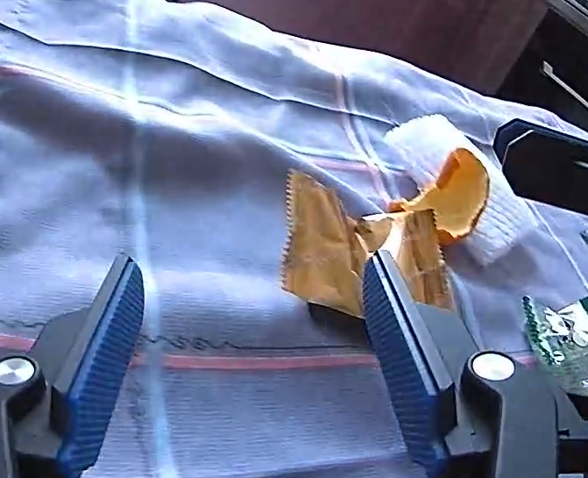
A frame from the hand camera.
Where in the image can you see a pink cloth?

not found

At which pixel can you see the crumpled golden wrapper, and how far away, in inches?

[322, 255], 9.4 inches

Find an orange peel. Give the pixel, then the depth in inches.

[465, 202], 13.0 inches

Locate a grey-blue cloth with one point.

[36, 175]

